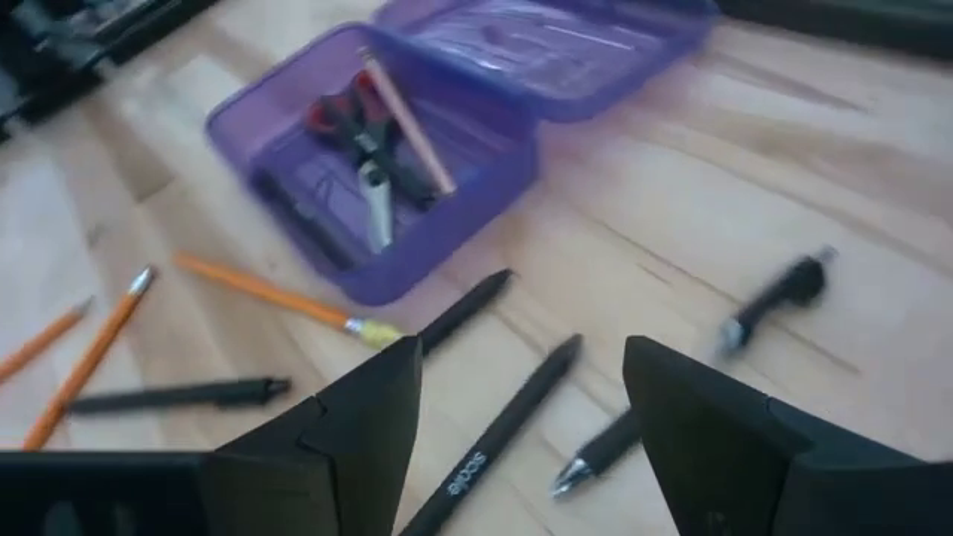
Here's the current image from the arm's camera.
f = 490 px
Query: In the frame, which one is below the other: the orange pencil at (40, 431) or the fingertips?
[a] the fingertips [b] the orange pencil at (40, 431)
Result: b
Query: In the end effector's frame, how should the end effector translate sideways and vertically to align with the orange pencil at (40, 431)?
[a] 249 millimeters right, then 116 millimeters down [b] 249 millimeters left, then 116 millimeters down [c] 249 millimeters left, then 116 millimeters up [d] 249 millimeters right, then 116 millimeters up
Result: b
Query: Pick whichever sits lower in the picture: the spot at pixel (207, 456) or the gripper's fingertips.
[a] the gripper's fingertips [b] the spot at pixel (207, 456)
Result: b
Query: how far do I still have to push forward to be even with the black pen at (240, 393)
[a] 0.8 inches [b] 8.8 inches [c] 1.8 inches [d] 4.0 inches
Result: d
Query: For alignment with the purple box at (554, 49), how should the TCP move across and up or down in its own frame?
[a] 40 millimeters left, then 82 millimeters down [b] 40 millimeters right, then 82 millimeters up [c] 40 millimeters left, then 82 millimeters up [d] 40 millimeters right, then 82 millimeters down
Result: b
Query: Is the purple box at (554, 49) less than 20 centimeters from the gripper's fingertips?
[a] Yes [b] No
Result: b
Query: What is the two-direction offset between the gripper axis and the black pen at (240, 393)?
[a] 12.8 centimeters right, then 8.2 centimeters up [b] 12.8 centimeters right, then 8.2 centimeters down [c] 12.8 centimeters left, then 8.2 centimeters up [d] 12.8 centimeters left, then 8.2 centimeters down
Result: d
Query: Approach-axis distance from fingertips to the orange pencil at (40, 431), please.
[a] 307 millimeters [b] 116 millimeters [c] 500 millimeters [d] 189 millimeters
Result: b
